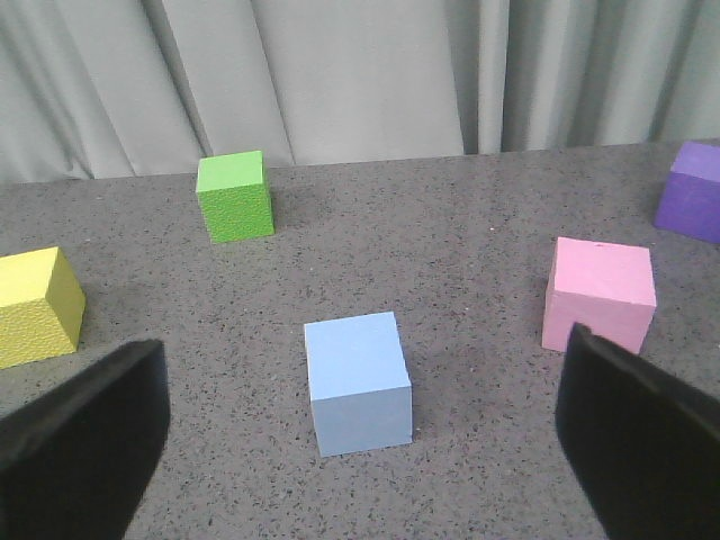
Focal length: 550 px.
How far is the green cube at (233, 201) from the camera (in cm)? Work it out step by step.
True size ≈ 8.2 cm
Edge pixels: (226, 155), (240, 238)
Size in pixels = √((240 − 226)² + (238 − 155)²) = 84 px
Distance = focal length × true size / size in pixels = 550 × 8.2 / 84 = 53.7 cm
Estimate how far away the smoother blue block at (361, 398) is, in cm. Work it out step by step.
True size ≈ 8.4 cm
Edge pixels: (349, 317), (369, 449)
Size in pixels = √((369 − 349)² + (449 − 317)²) = 134 px
Distance = focal length × true size / size in pixels = 550 × 8.4 / 134 = 34.5 cm
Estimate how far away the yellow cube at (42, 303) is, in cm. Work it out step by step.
True size ≈ 8.3 cm
Edge pixels: (42, 250), (42, 358)
Size in pixels = 358 − 250 = 108 px
Distance = focal length × true size / size in pixels = 550 × 8.3 / 108 = 42.3 cm
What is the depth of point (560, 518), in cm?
31.2
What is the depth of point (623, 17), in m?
0.568
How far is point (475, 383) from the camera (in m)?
0.387
